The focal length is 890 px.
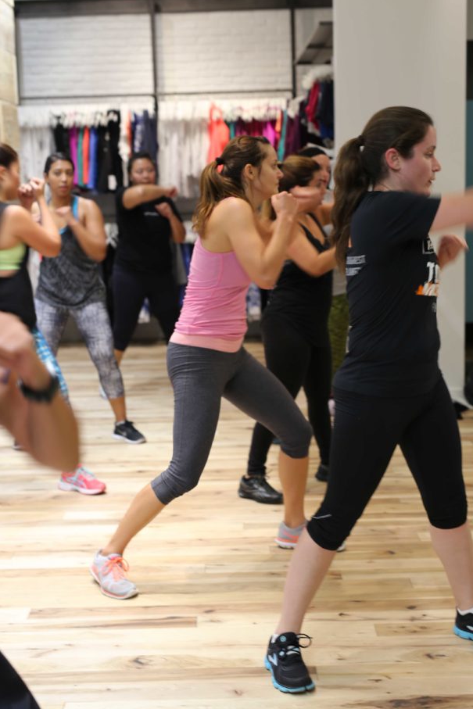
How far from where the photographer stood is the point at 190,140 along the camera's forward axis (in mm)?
8303

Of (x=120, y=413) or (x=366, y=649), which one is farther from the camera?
(x=120, y=413)

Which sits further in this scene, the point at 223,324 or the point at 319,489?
the point at 319,489

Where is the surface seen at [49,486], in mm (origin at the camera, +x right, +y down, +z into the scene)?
(-900, 636, 4281)

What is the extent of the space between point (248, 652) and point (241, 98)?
277 inches

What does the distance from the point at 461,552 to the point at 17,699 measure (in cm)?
155

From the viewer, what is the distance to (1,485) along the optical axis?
14.2 feet

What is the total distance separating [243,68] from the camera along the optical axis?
872cm

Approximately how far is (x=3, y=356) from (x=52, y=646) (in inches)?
71.2

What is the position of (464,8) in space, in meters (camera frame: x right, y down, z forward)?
(1.35, -2.06, 5.36)

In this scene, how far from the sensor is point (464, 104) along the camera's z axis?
546cm

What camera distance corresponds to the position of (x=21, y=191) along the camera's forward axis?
393 centimetres

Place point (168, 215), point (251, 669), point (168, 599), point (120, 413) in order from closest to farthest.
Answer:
1. point (251, 669)
2. point (168, 599)
3. point (120, 413)
4. point (168, 215)

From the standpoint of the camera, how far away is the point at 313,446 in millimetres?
4843

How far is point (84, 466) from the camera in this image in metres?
4.59

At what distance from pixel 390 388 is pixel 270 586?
43.9 inches

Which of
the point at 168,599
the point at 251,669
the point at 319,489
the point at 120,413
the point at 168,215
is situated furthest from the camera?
the point at 168,215

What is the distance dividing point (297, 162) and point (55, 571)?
1.80m

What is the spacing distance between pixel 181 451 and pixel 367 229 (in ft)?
3.24

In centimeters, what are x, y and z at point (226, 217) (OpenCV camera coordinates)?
(-3, -41, 267)

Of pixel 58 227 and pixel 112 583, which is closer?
pixel 112 583

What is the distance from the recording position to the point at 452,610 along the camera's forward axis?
112 inches

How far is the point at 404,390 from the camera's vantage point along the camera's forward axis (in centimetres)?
225
